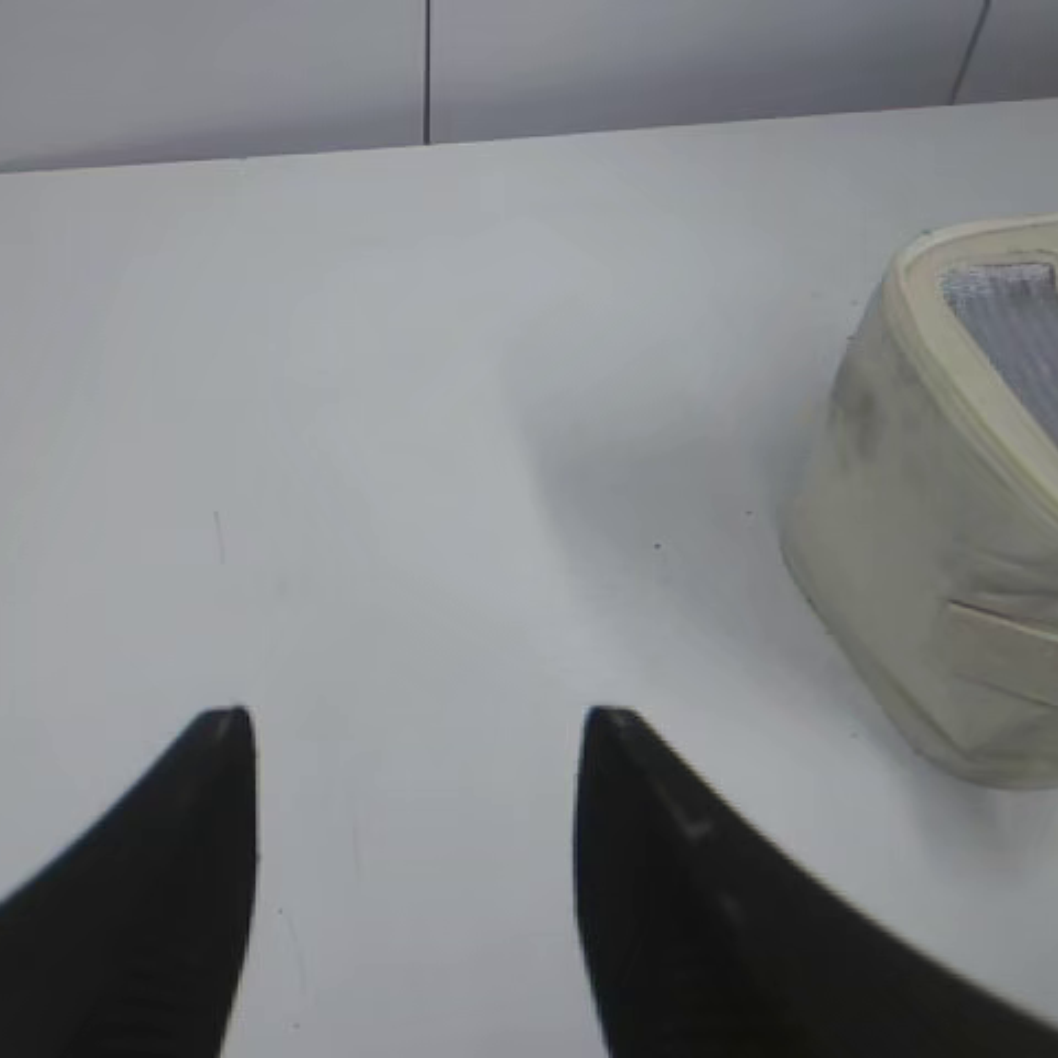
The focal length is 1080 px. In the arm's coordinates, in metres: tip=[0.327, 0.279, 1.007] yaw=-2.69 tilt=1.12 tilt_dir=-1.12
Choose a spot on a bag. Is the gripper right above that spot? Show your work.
Bag: at (942, 508)
Where the gripper would land: below the picture
Offset right in the picture ≈ 0.171 m
Offset up in the picture ≈ 0.181 m
Picture right, in the arm's axes = (cos(yaw), sin(yaw)) = (cos(-2.69), sin(-2.69)) = (-0.900, -0.436)
Picture up, in the arm's axes = (-sin(yaw), cos(yaw)) = (0.436, -0.900)
Move = offset right * picture right + offset up * picture up = 0.171 * (-0.900, -0.436) + 0.181 * (0.436, -0.900) = (-0.075, -0.237) m
Goal = tip + move = (0.327, 0.279) + (-0.075, -0.237) = (0.252, 0.042) m
Length of the move = sqrt((-0.075)^2 + (-0.237)^2) = 0.249 m
Lined up (within 0.02 m)? 0.249 >= 0.02, so no
